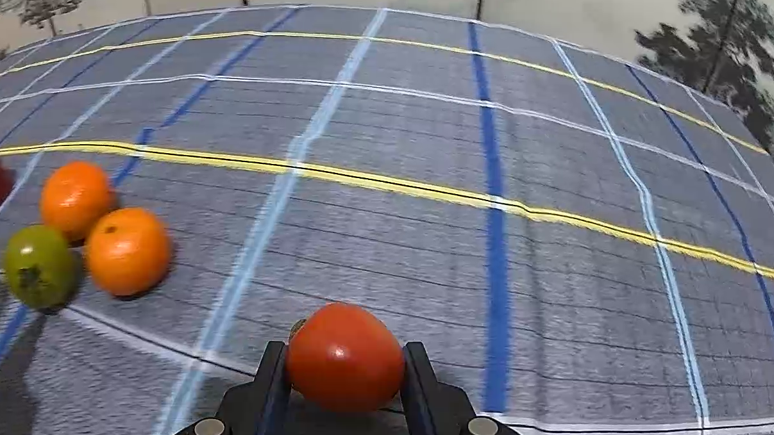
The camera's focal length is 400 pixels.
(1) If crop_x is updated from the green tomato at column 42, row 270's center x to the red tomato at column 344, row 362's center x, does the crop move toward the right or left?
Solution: right
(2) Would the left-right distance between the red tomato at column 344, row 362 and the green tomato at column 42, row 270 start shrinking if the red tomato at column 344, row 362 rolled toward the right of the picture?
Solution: no
